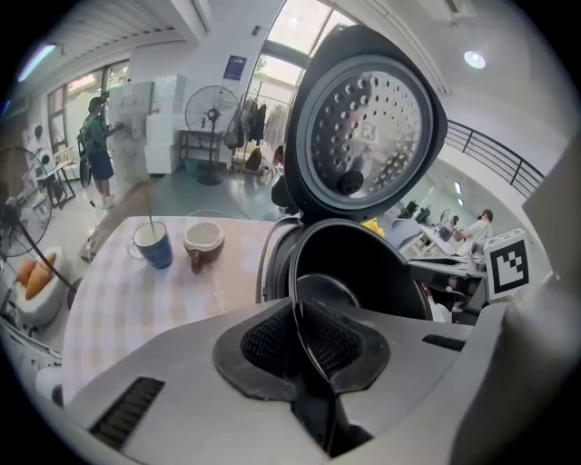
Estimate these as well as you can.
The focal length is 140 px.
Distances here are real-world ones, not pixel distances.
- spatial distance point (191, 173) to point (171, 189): 519mm
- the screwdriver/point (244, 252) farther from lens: no screwdriver in view
